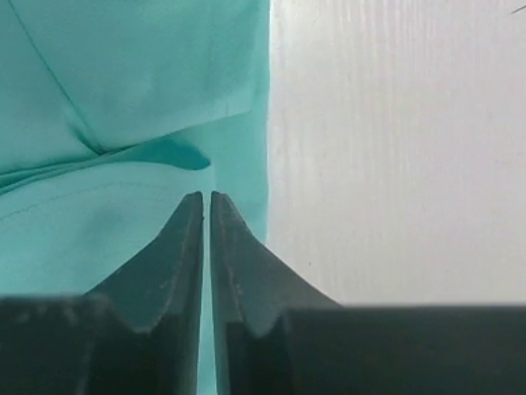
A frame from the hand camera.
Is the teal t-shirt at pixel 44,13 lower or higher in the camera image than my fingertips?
higher
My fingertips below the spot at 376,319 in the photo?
no
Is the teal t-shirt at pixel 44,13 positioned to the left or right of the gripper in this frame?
left
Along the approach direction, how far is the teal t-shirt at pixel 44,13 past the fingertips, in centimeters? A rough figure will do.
7
